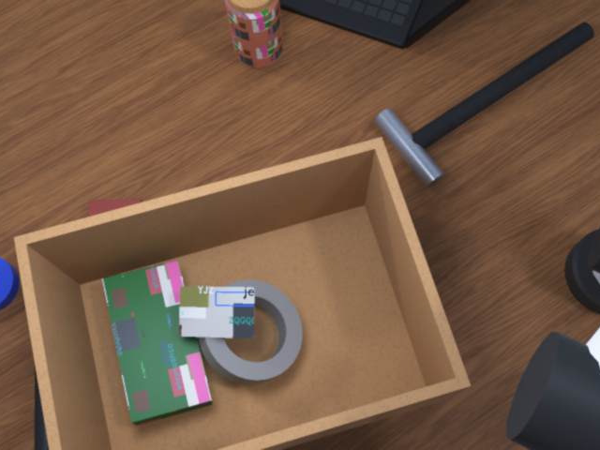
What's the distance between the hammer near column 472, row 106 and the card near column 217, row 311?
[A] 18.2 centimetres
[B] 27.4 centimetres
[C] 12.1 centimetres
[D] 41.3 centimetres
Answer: D
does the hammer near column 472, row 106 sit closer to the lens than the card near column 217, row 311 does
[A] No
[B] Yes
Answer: A
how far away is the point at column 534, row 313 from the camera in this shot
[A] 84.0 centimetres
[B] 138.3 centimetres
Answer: A
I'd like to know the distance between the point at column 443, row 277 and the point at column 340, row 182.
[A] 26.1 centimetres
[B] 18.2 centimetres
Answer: B
